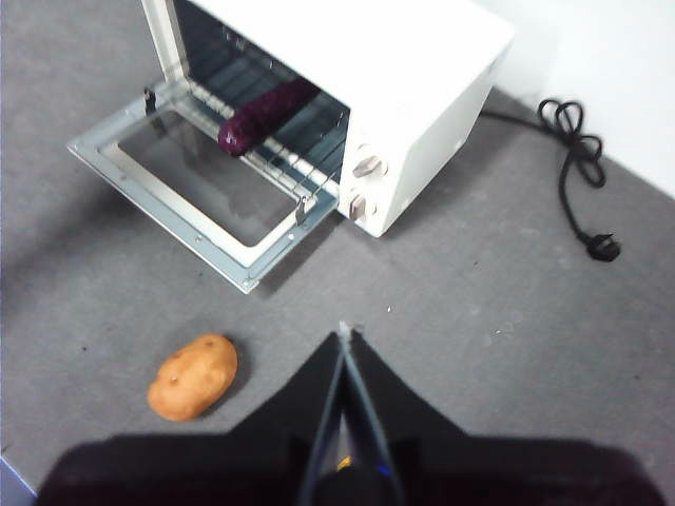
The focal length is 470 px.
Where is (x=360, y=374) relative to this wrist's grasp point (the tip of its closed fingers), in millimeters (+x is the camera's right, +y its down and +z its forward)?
(3, 1, -32)

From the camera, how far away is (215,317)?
0.54 meters

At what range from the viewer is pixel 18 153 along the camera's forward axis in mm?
604

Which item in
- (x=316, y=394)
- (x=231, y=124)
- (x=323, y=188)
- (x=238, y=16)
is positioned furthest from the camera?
(x=323, y=188)

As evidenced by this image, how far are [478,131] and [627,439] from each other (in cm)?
44.2

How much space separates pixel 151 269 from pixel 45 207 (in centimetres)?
15.5

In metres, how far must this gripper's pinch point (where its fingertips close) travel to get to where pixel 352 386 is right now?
0.03

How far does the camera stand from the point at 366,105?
0.43 m

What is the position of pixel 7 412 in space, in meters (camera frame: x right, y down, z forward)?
(-0.333, 0.160, 0.468)

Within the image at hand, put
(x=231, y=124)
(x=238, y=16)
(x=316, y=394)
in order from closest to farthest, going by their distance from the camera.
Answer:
(x=316, y=394) < (x=238, y=16) < (x=231, y=124)

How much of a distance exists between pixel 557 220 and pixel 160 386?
0.53 m

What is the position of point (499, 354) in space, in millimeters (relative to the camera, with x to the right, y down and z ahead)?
(178, 121, 554)

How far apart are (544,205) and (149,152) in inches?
21.22

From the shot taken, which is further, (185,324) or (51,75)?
(51,75)

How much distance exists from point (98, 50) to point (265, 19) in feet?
1.21

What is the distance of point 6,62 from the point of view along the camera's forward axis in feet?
2.19

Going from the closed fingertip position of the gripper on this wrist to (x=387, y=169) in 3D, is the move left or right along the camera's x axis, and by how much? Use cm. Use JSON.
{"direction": "right", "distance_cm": 4.1}

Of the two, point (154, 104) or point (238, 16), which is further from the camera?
point (154, 104)

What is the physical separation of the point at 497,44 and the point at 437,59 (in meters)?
0.07

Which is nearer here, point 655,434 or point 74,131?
point 655,434

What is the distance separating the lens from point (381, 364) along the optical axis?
0.11 m

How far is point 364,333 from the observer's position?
54.9cm

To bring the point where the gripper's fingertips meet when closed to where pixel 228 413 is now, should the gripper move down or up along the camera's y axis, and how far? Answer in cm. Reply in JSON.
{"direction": "down", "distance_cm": 14.2}

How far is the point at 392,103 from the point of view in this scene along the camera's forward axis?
1.426 feet

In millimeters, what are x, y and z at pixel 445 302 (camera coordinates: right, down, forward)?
(121, 62, 578)

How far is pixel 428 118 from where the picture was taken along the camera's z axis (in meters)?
0.43

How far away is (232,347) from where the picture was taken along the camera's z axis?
1.605 ft
